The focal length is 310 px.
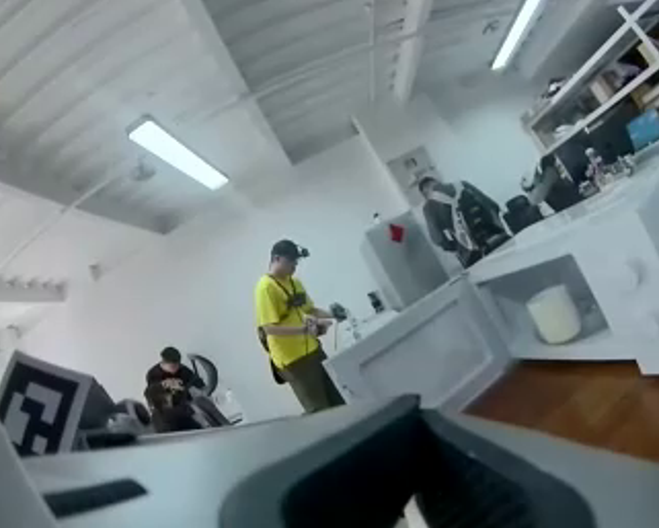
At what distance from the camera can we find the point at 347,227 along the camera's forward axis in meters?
3.373

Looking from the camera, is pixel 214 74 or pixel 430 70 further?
pixel 430 70

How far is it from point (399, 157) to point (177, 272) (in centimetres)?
281.3

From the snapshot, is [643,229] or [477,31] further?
[477,31]

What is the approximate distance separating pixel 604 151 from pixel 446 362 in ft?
9.210

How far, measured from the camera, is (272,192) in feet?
11.556

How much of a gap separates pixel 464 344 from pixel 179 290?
11.768 ft

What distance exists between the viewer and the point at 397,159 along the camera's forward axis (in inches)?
124.51

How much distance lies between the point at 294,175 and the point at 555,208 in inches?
106.65

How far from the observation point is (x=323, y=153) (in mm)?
3492

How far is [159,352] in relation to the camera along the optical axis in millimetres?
3566

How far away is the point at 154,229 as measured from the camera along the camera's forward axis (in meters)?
3.469

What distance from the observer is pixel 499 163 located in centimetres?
316.4

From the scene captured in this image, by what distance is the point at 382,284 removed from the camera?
2967mm

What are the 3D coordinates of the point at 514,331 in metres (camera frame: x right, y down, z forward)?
(0.405, 0.163, 0.608)

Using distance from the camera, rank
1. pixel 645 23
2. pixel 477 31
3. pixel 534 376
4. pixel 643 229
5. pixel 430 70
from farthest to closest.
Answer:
pixel 430 70 → pixel 477 31 → pixel 645 23 → pixel 534 376 → pixel 643 229

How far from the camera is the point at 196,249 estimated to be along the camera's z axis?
11.785 feet

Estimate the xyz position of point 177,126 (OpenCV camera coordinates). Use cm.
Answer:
(-127.7, -107.1, 239.3)

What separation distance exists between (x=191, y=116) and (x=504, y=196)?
3.238 meters

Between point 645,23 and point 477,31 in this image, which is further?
point 477,31

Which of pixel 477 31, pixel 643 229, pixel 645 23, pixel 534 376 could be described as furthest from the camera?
pixel 477 31

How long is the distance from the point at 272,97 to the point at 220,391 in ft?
9.782

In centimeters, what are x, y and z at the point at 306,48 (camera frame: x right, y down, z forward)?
(-25.7, -166.5, 215.8)
